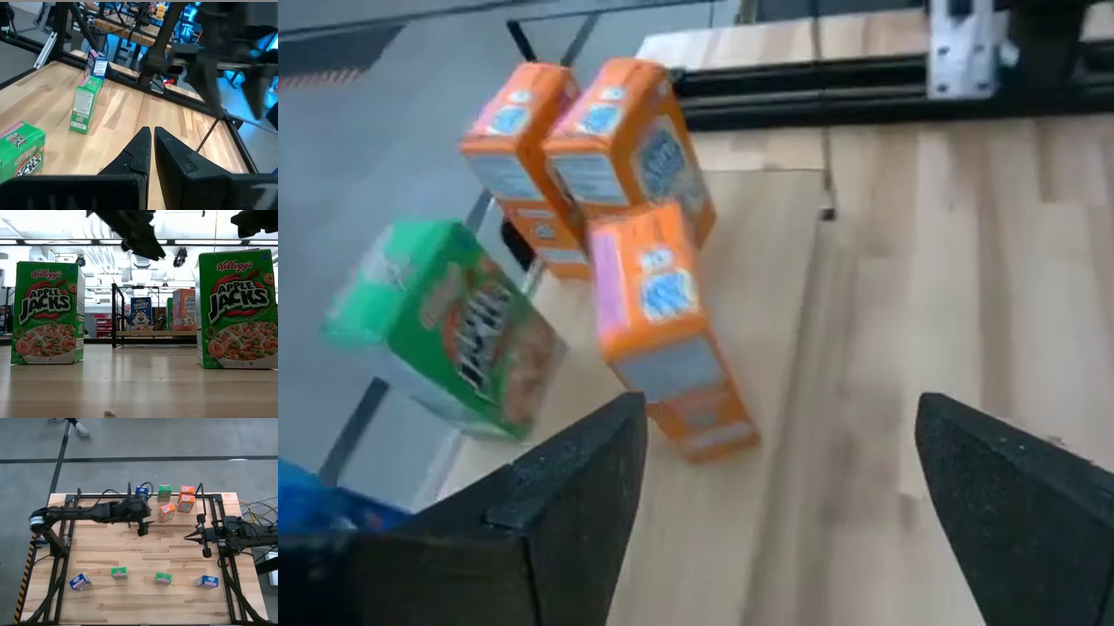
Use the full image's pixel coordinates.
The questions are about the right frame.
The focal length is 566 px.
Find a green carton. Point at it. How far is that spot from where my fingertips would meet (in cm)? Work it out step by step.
Where the fingertips would meet: pixel (784, 416), depth ≈ 11.0 cm
Green carton: pixel (451, 327), depth ≈ 27.9 cm
Ahead = object depth − fingertip depth = 27.9 − 11.0 = 16.9 cm
Right of the fingertips ≈ -15.0 cm
Down from the fingertips ≈ -1.4 cm
Distance = √(ahead² + right² + down²) = √(16.9² + (-15.0)² + (-1.4)²) = 22.6 cm
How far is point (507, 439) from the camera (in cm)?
33.2
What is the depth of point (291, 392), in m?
1.701
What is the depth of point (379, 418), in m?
1.570
